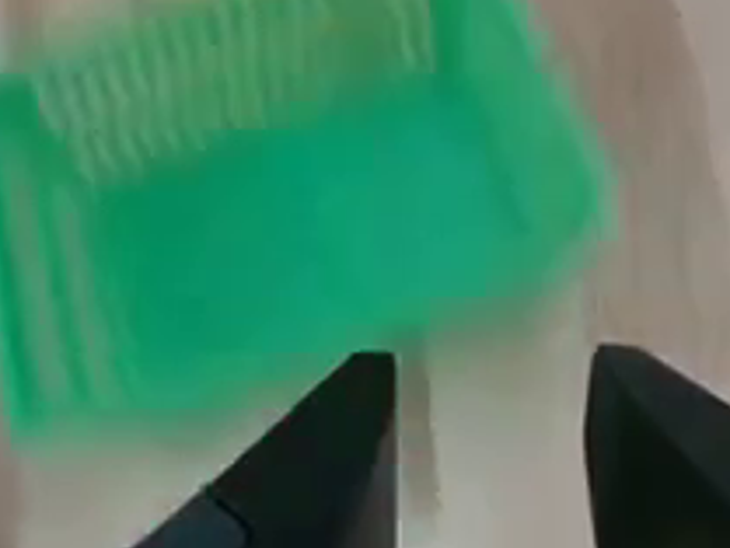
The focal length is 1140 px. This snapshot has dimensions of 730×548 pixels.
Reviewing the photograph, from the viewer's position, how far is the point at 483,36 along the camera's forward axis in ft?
1.064

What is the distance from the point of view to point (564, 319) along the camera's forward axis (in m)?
0.318

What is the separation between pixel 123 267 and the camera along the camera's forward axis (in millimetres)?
352

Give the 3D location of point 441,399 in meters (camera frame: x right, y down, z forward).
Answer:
(0.021, 0.034, 0.316)

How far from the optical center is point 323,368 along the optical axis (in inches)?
11.51

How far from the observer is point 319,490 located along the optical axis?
7.5 centimetres

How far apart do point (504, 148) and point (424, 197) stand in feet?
0.094

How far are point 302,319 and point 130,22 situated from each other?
0.328 feet

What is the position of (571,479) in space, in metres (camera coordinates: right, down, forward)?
(0.054, 0.054, 0.300)

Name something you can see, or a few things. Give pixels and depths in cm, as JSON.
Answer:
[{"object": "green basket", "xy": [274, 218], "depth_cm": 34.8}]

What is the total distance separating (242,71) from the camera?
347 millimetres

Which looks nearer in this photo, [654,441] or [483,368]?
[654,441]

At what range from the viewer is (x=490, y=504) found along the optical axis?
0.990 ft

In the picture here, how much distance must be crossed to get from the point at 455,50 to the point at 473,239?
6.0cm

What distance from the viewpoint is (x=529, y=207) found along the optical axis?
12.62 inches

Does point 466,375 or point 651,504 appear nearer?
point 651,504

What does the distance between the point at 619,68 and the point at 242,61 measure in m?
0.116

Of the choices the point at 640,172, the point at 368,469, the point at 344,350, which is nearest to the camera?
the point at 368,469
